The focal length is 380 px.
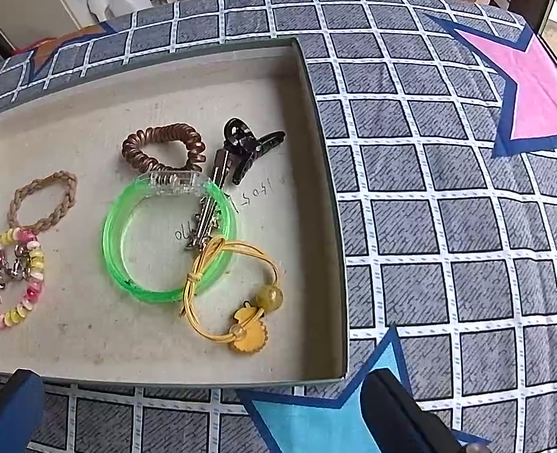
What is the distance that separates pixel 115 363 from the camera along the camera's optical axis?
0.597ft

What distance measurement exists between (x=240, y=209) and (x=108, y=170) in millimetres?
98

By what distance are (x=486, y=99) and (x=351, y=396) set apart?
23.1cm

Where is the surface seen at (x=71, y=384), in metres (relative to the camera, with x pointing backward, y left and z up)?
(-0.178, 0.116, -0.090)

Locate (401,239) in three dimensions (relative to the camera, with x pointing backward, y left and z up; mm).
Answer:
(-205, -70, -6)

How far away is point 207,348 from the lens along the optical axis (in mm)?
184

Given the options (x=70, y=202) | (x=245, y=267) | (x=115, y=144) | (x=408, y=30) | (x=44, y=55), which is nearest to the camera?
(x=245, y=267)

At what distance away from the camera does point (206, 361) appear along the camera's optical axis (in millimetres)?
181

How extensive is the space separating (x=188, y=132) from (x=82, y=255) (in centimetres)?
9.9

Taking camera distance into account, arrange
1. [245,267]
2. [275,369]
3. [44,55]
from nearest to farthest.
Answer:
[275,369] < [245,267] < [44,55]

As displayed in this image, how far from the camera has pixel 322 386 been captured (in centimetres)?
17.6

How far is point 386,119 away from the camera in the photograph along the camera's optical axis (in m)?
0.240

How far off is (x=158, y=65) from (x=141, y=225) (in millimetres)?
116

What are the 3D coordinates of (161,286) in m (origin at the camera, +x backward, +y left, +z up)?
(-0.198, 0.064, -0.033)

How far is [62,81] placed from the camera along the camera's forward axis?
28.8cm

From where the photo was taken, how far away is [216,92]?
0.256 m

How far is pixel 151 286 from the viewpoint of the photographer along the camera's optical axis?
198 millimetres

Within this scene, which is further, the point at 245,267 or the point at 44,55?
the point at 44,55

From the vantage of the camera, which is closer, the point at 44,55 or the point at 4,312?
the point at 4,312

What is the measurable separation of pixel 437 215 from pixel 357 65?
127 mm

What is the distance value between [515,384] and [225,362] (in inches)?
6.40

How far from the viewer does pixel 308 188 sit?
217 mm

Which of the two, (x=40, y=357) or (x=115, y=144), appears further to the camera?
(x=115, y=144)
